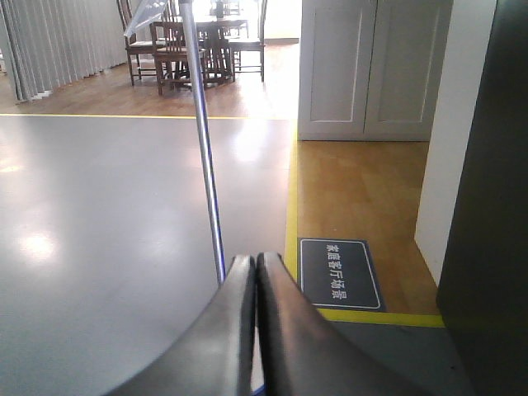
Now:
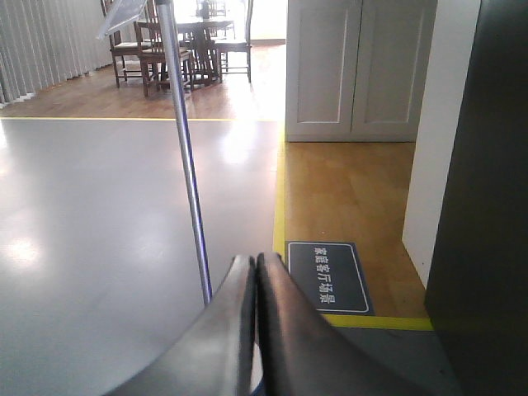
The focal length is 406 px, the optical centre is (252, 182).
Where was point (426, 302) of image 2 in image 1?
[438, 299]
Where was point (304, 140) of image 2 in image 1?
[316, 139]
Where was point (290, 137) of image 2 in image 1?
[303, 135]
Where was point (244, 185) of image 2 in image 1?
[257, 182]
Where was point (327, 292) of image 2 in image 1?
[339, 288]
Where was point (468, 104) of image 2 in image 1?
[482, 102]
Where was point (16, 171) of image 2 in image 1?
[34, 166]
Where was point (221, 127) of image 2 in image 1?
[234, 125]
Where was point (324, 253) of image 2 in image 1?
[336, 250]
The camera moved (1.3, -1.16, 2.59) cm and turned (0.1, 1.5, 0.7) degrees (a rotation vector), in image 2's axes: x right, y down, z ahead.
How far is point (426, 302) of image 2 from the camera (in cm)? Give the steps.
In image 1: (438, 299)
Lens distortion: small
Without the rotation = (438, 299) rotated by (-0.1, -1.5, -0.7) degrees = (427, 296)
Parallax in y = 296 - 302 = -6 px, too small to triangulate
Depth ≈ 136.7 cm
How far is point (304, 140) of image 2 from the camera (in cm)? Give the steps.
In image 1: (316, 139)
Lens distortion: small
Without the rotation = (316, 139) rotated by (-0.1, -1.5, -0.7) degrees = (305, 139)
Parallax in x = 305 - 304 = 1 px, too small to triangulate
Depth ≈ 300.1 cm
